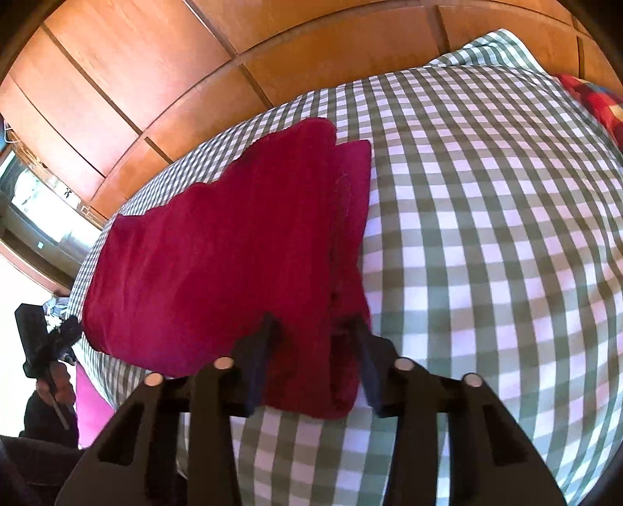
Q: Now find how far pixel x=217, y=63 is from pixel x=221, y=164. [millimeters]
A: Roughly 284 mm.
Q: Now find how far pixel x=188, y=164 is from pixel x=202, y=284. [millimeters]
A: Roughly 442 mm.
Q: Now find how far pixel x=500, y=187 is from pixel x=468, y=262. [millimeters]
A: Roughly 84 mm.
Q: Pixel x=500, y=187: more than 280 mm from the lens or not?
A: Nope.
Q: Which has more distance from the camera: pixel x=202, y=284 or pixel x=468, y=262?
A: Pixel x=202, y=284.
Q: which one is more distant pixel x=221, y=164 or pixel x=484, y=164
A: Pixel x=221, y=164.
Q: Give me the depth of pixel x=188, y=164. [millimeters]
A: Roughly 487 mm.
